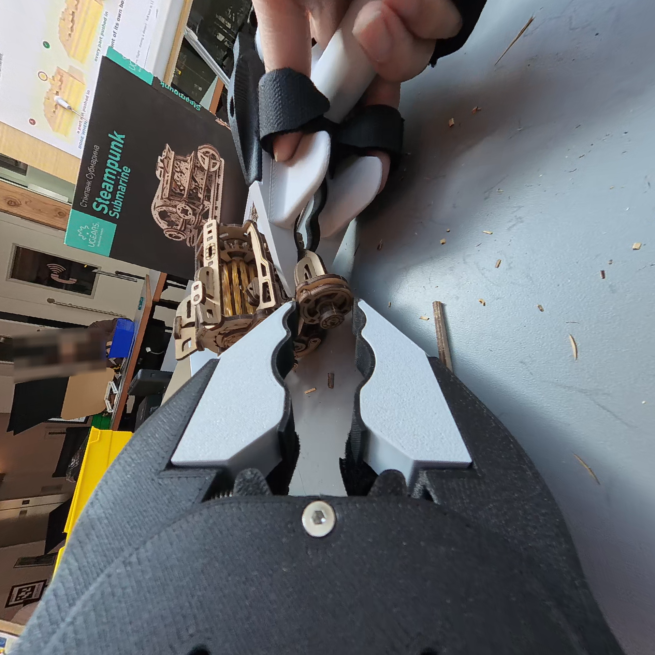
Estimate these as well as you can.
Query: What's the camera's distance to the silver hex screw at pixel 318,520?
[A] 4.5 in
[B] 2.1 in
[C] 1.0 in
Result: B
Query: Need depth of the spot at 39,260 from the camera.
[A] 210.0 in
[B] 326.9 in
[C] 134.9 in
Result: C
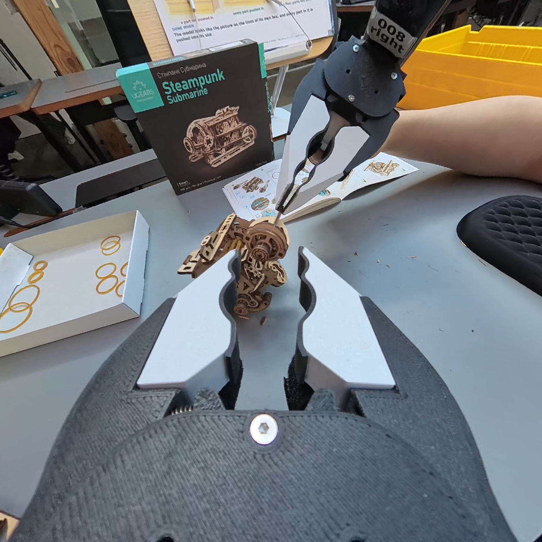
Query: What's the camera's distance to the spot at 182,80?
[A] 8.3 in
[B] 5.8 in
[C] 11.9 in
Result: C
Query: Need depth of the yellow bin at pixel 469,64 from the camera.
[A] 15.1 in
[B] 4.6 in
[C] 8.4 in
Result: A
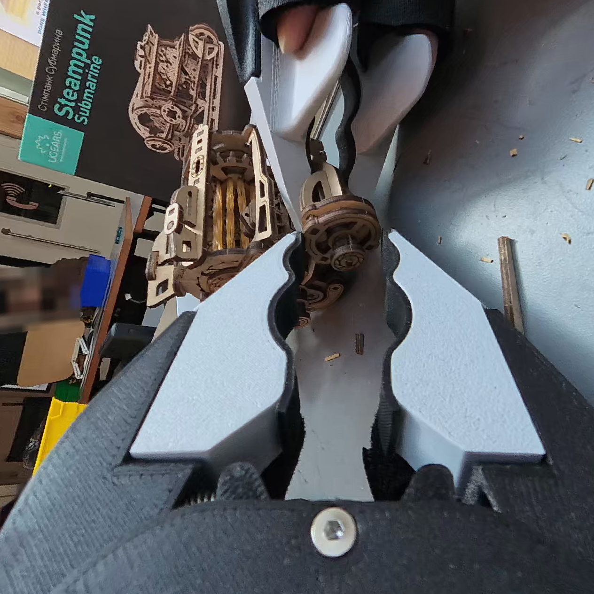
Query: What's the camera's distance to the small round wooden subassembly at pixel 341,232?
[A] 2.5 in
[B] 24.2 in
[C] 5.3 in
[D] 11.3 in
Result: C
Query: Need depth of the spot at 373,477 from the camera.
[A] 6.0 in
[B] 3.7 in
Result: A
